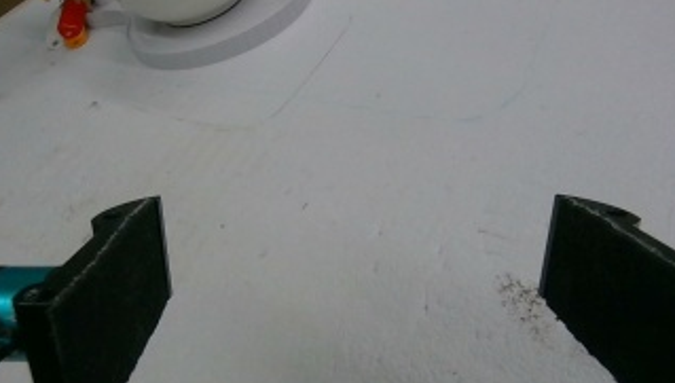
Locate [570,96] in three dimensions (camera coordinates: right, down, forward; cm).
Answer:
(11.8, -4.8, 24.2)

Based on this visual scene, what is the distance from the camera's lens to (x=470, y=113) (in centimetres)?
25.0

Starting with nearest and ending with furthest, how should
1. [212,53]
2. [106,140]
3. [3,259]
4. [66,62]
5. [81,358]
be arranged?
[81,358] < [3,259] < [106,140] < [212,53] < [66,62]

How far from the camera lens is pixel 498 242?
19.5cm

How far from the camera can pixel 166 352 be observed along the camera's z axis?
0.193 metres

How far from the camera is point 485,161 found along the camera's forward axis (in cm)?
22.6

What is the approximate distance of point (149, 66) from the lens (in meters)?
0.365

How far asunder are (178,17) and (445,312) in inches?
11.65

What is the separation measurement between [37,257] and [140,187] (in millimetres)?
69

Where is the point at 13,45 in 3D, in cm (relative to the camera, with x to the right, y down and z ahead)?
(-34.8, -15.7, 47.2)

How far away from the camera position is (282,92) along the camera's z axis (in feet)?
0.986

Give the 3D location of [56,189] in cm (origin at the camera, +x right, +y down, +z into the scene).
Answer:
(-18.4, -0.1, 28.7)

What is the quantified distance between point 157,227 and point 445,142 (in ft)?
0.568

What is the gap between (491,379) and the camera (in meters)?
0.160

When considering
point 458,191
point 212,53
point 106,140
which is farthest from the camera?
point 212,53

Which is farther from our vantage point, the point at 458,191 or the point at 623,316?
the point at 458,191

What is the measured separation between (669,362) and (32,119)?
1.370ft

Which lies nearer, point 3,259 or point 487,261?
point 487,261

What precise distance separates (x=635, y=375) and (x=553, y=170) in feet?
0.488

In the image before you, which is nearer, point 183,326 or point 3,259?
point 183,326

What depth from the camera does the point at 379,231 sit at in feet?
0.693

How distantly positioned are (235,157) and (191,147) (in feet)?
0.121

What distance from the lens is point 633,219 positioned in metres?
0.087
